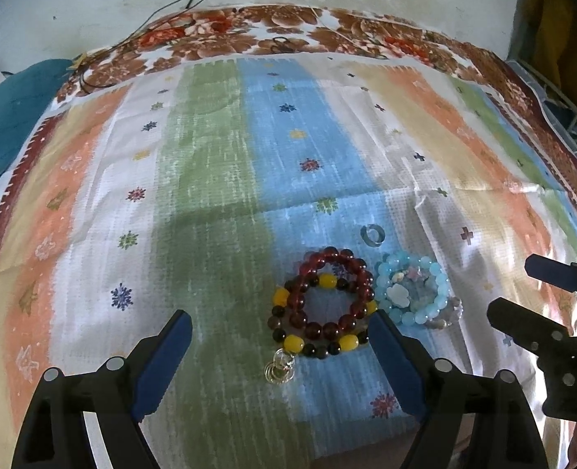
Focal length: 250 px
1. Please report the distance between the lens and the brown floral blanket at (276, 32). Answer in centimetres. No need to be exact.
50 cm.
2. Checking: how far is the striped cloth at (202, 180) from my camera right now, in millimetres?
243 mm.
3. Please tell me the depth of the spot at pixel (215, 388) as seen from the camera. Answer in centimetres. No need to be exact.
14 cm.
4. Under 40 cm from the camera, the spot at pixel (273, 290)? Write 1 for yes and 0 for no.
1
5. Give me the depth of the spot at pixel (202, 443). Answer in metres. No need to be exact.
0.12 m.
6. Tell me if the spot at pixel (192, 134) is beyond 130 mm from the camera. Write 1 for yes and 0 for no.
1
